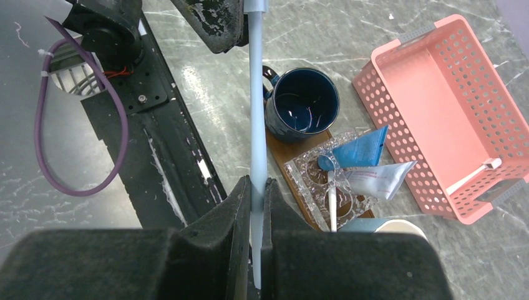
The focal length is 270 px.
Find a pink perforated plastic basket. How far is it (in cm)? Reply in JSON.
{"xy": [428, 84], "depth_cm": 52.0}
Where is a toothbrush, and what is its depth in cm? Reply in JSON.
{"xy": [493, 162], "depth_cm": 49.4}
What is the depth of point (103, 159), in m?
0.38
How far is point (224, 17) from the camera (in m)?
0.10
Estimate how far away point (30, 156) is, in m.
0.37
